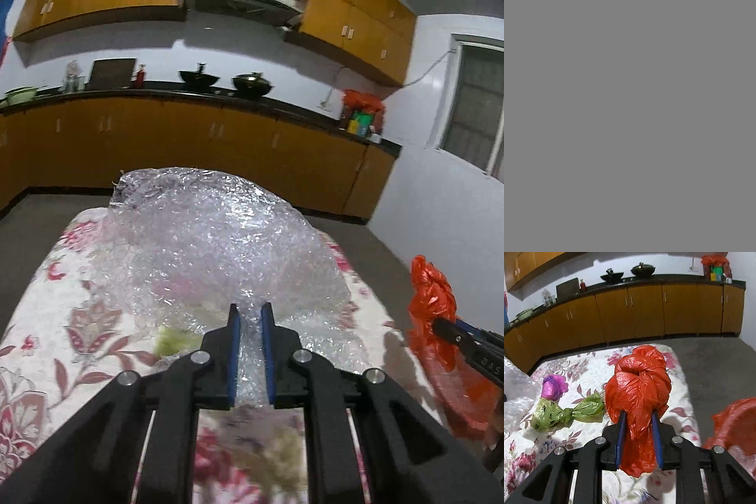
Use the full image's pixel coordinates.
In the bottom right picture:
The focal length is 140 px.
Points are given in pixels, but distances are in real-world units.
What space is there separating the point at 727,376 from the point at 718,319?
0.913 metres

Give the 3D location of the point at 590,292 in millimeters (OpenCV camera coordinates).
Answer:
(-469, -987, 1324)

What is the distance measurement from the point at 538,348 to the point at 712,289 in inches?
101.20

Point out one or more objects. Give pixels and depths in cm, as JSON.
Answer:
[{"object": "knotted red plastic bag", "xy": [639, 386], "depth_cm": 11.8}, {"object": "knotted green bag", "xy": [566, 411], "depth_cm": 26.4}, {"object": "table", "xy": [586, 371], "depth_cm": 40.9}, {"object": "purple bag", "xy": [554, 386], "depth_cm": 31.9}]

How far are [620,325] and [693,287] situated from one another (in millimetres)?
995

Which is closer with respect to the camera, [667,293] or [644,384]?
[644,384]

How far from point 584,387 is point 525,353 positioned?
6.107 ft

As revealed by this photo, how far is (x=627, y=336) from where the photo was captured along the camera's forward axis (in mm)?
1657

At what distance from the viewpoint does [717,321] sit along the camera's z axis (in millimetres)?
1406

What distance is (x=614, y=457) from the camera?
2.52 inches

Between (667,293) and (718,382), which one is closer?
(718,382)

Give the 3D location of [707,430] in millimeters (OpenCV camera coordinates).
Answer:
(447, 307, 670)

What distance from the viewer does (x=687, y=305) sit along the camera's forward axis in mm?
1347

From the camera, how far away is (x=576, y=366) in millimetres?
446

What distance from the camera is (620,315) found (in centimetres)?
149.9

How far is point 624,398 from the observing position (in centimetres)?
11.7

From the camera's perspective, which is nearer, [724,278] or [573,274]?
[724,278]

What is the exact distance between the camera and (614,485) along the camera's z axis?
0.153 metres
